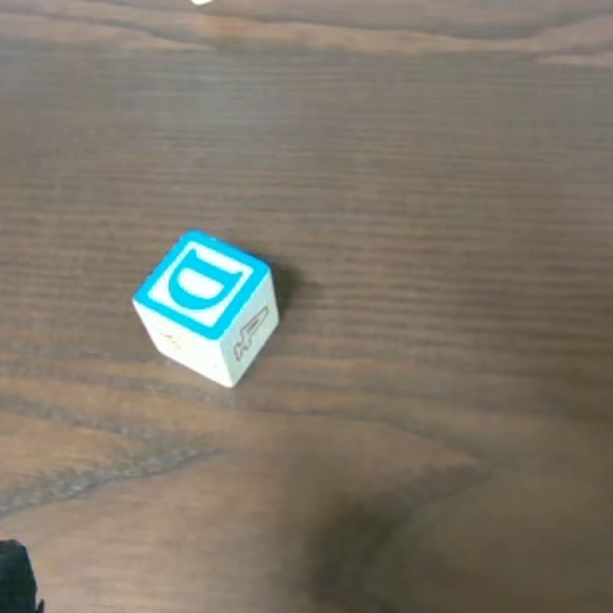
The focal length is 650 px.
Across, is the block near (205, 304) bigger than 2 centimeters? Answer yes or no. Yes.
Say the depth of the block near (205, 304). Approximately 176 millimeters.
